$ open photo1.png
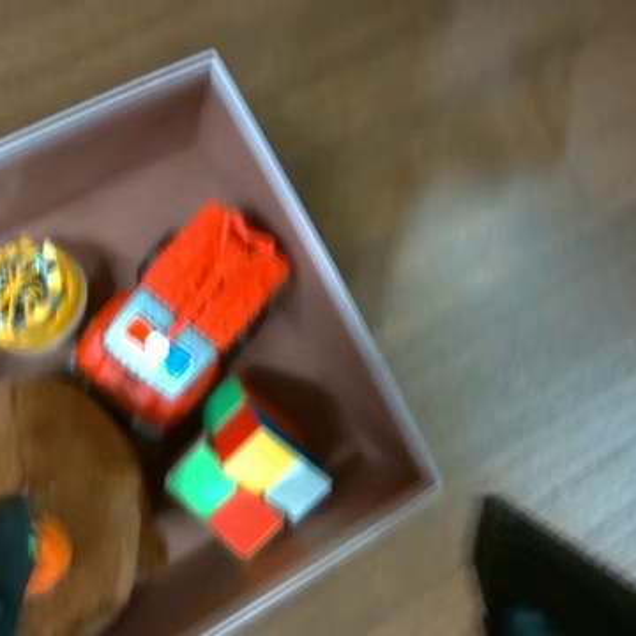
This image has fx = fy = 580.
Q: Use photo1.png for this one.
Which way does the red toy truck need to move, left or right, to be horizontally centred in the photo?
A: Right.
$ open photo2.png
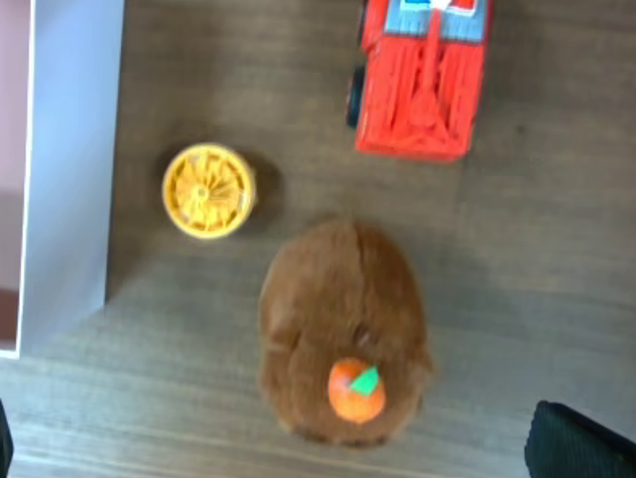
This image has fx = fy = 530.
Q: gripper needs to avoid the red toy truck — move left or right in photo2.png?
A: Left.
